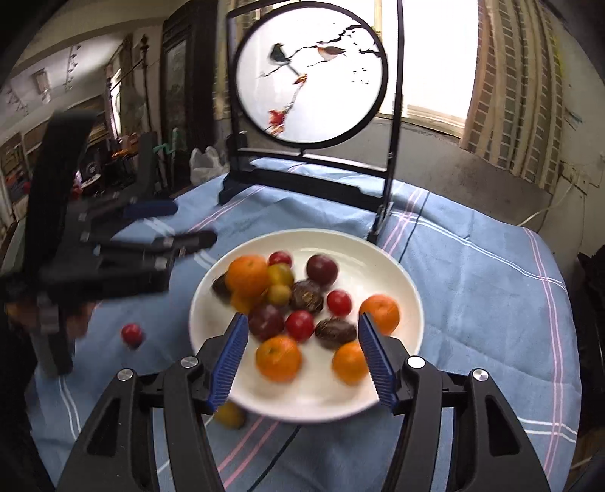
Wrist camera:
For the dark purple round fruit @ column 322, row 268 to end up where the white plate @ column 316, row 397 is, the camera-frame move is 0.010m to the left, 0.113m down and 0.087m back.
Considering only the image's vertical axis, the way the orange @ column 383, row 308 lies from the white plate @ column 316, row 397 is up.
